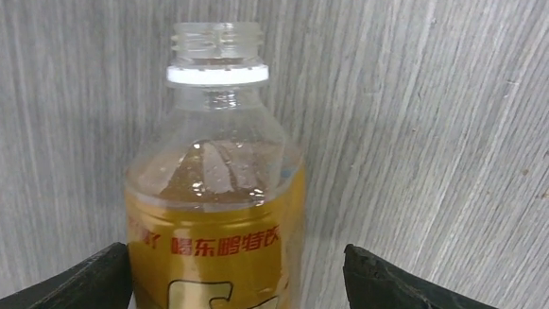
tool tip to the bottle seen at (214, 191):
5.4 centimetres
